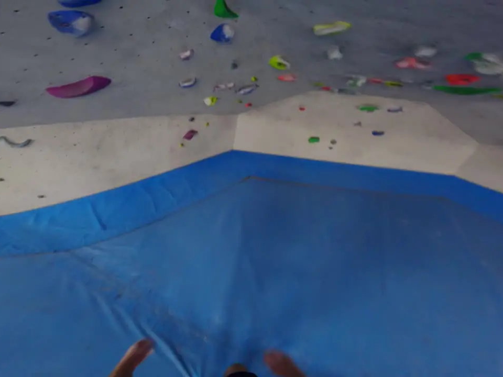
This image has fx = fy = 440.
the pink climbing hold located at (79,87) vs the blue climbing hold located at (71,22), which is bigger irl
=> The pink climbing hold.
Length of the green climbing hold located at (466,90) (cm)?
=> Approx. 51 centimetres.
Quick one: depth of the green climbing hold located at (466,90) (cm)?
=> Approx. 322 centimetres.
what is distance between the pink climbing hold located at (79,87) and the blue climbing hold located at (71,22)
[cm]
=> Approx. 72 centimetres.
